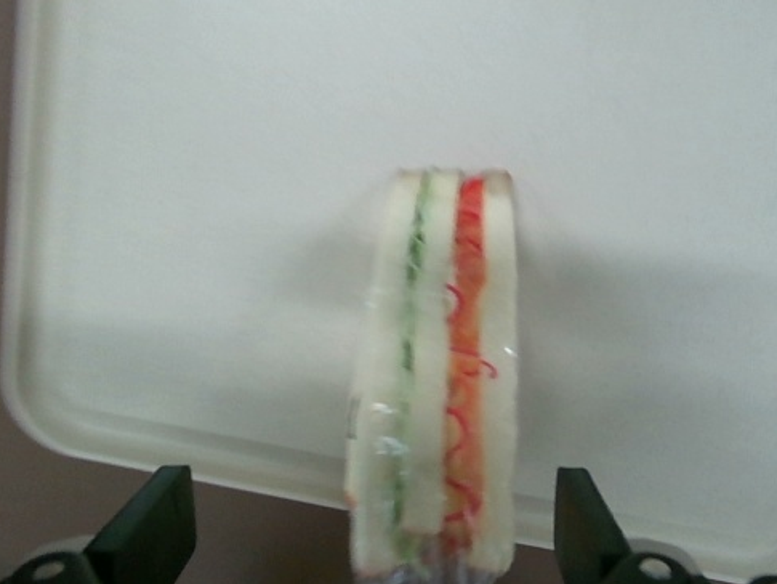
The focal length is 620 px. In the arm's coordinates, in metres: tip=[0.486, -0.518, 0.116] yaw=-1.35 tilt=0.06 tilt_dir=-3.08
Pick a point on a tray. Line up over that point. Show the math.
Tray: at (196, 124)
Spot straight below the gripper: (391, 394)
Offset right in the image ~ -0.079 m
Offset up in the image ~ 0.094 m
Image right, in the arm's axes = (cos(yaw), sin(yaw)) = (cos(-1.35), sin(-1.35)) = (0.219, -0.976)
Image up, in the arm's axes = (-sin(yaw), cos(yaw)) = (0.976, 0.219)
Move = offset right * image right + offset up * image up = -0.079 * (0.219, -0.976) + 0.094 * (0.976, 0.219) = (0.074, 0.098) m
Target = tip + move = (0.486, -0.518) + (0.074, 0.098) = (0.560, -0.420) m
Length of the move = sqrt(0.074**2 + 0.098**2) = 0.123 m
Already lined up (within 0.02 m)? 0.123 >= 0.02, so no
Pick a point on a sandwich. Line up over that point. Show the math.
Sandwich: at (438, 366)
Spot straight below the gripper: (391, 394)
Offset right in the image ~ 0.016 m
Offset up in the image ~ 0.009 m
Image right, in the arm's axes = (cos(yaw), sin(yaw)) = (cos(-1.35), sin(-1.35)) = (0.219, -0.976)
Image up, in the arm's axes = (-sin(yaw), cos(yaw)) = (0.976, 0.219)
Move = offset right * image right + offset up * image up = 0.016 * (0.219, -0.976) + 0.009 * (0.976, 0.219) = (0.012, -0.014) m
Target = tip + move = (0.486, -0.518) + (0.012, -0.014) = (0.498, -0.532) m
Length of the move = sqrt(0.012**2 + (-0.014)**2) = 0.018 m
Already lined up (within 0.02 m)? 0.018 < 0.02, so yes
